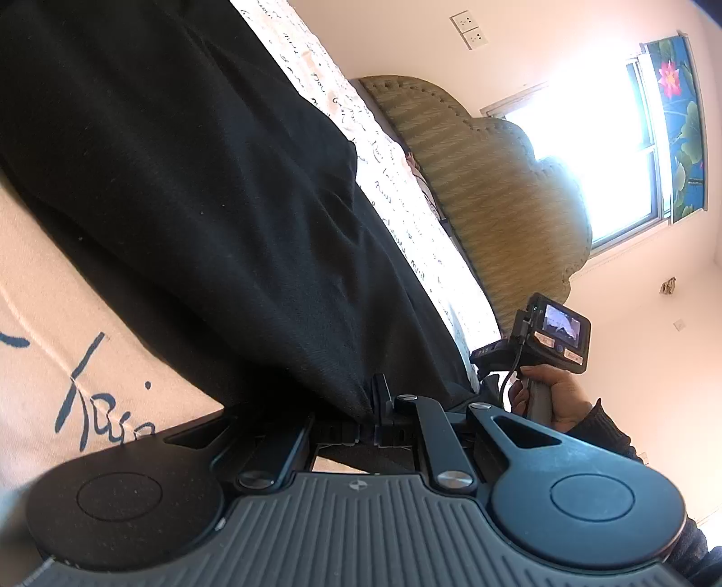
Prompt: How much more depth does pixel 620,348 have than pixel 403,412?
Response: Pixel 620,348 is 1.716 m farther back.

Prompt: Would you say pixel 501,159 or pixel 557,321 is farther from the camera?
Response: Pixel 501,159 is further away.

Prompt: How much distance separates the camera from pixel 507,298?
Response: 1.880 m or so.

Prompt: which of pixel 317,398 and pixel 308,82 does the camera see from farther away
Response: I'd go with pixel 308,82.

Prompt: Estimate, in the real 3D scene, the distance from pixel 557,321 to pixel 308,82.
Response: Estimated: 0.385 m.

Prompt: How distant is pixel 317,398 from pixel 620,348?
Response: Approximately 2.576 m.

